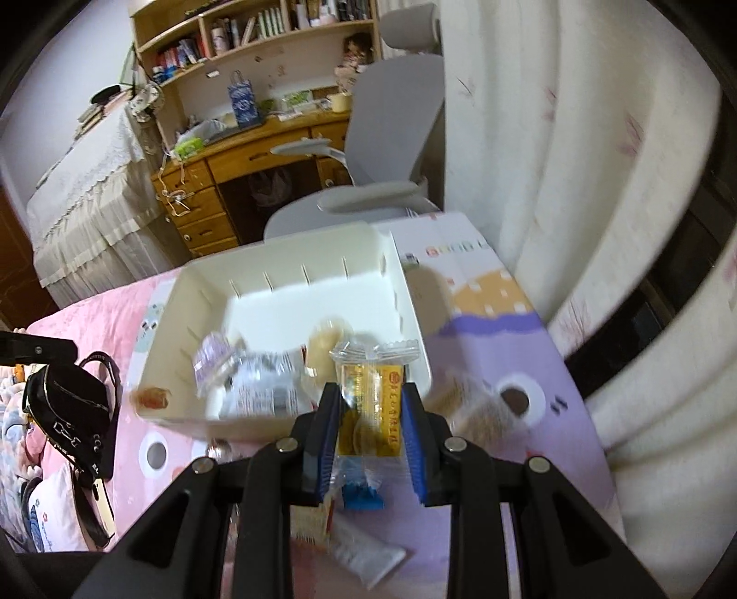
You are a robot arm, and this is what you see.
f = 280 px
Where along the depth axis is point (441, 411), counting from the camera?
[1] 5.1 centimetres
[2] 11.0 centimetres
[3] 2.4 centimetres
[4] 23.7 centimetres
[4] 23.7 centimetres
Where along the depth axis is point (209, 196), counting from the camera?
[1] 209.8 centimetres
[2] 55.4 centimetres
[3] 408.3 centimetres
[4] 107.8 centimetres
[4] 107.8 centimetres
Where along the depth axis is point (263, 273), counting from the camera?
[1] 38.7 centimetres
[2] 23.4 centimetres
[1] 38.7 centimetres
Where along the depth axis is point (205, 209), counting from the camera?
[1] 112.3 centimetres
[2] 223.7 centimetres
[1] 112.3 centimetres
Where along the depth axis is point (234, 331), counting from the camera?
[1] 381.8 centimetres
[2] 80.7 centimetres
[3] 175.5 centimetres
[4] 37.1 centimetres
[4] 37.1 centimetres
